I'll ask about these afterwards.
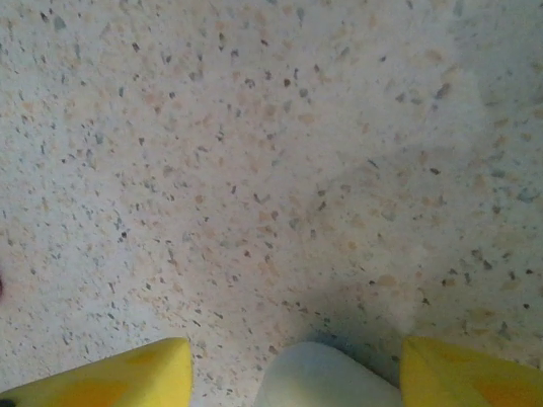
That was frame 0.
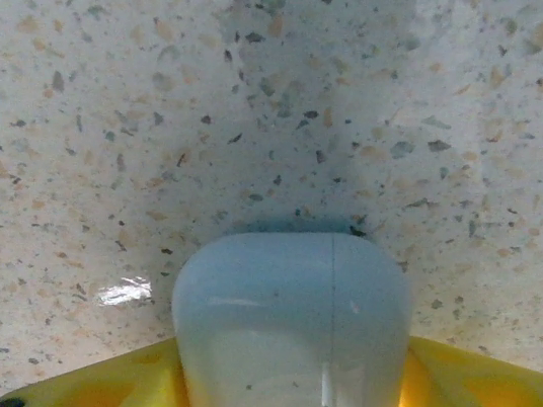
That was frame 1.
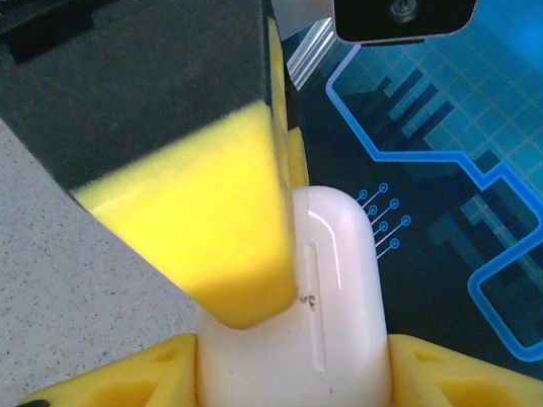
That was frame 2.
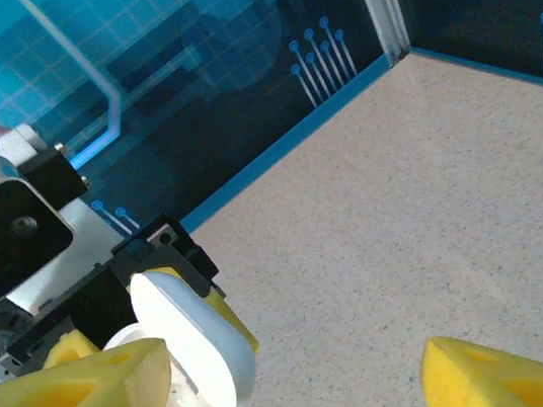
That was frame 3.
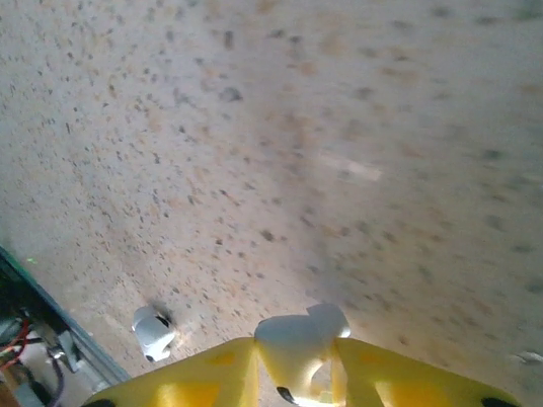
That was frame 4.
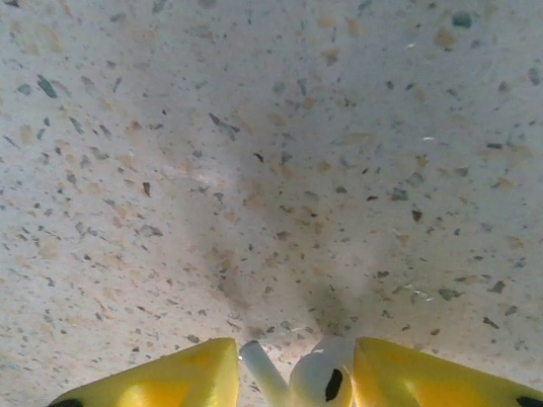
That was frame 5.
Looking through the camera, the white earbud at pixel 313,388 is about 3.4 in away.
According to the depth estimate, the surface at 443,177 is 2.9 in from the camera.
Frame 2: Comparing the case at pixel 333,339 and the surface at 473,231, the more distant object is the surface at 473,231.
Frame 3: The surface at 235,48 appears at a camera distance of 27.6 in.
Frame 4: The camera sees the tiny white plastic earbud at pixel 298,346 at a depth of 3.6 in.
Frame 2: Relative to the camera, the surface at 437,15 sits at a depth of 4.5 in.
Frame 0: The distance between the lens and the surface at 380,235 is 3.6 in.
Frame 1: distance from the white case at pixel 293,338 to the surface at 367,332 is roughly 0.5 in
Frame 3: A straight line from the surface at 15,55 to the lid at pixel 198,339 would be 24.9 in long.
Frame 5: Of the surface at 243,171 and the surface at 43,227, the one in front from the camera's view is the surface at 243,171.
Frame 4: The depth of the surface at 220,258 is 4.9 in.
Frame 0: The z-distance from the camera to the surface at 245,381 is 5.2 in.
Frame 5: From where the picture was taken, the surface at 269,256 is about 3.7 in away.
